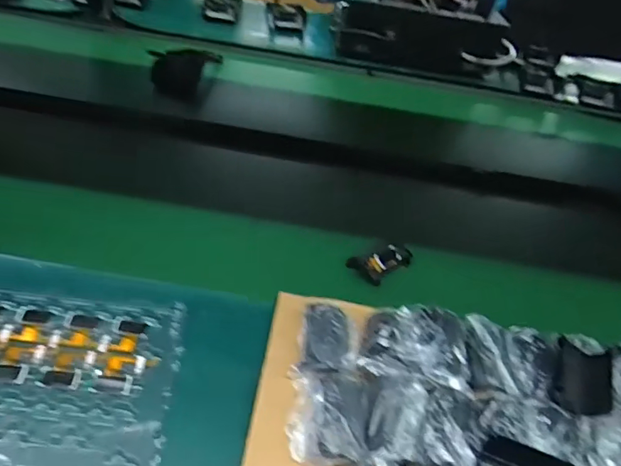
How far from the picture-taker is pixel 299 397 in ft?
1.412

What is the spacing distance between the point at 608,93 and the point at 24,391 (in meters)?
1.153

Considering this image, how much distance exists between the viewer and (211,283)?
0.593m

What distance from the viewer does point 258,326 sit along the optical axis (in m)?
0.471

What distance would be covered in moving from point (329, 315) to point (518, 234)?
918mm

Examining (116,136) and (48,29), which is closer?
(48,29)

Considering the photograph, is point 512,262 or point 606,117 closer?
point 606,117

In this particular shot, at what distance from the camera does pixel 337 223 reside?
46.96 inches

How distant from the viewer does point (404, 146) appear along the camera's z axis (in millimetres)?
1120

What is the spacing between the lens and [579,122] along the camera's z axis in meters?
1.141

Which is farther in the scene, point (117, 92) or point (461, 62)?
point (461, 62)

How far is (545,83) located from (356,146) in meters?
0.398

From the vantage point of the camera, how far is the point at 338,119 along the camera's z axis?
3.547 ft

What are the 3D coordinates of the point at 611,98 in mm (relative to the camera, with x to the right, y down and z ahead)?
(605, -272, 1038)

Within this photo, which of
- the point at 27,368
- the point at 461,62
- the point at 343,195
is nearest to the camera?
the point at 27,368

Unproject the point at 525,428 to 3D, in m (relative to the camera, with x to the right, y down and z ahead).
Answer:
(0.182, 0.167, 0.433)

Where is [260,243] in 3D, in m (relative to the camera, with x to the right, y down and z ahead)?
(-0.062, 0.013, 0.593)

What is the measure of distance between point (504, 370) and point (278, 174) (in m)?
0.757

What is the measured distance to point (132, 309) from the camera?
46.1 cm

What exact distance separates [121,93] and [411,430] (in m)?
0.686

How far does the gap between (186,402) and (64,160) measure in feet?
2.272

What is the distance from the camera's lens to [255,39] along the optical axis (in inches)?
43.21

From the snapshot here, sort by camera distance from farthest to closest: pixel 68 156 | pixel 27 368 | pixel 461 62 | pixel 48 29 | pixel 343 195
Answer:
pixel 343 195 > pixel 461 62 > pixel 68 156 > pixel 48 29 > pixel 27 368
